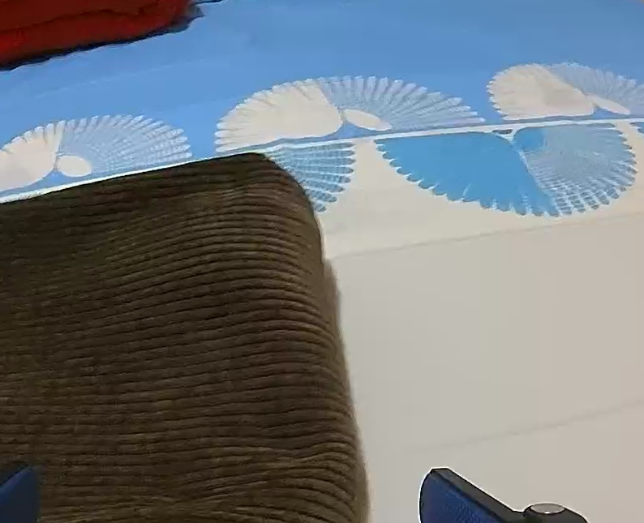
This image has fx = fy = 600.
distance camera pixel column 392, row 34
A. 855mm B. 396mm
A
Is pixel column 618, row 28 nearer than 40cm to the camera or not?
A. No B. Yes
A
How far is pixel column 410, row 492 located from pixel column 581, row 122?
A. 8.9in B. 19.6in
B
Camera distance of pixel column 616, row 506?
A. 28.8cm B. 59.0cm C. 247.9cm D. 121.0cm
A
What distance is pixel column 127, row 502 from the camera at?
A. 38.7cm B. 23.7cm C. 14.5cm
B
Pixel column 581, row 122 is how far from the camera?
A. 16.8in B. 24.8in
B
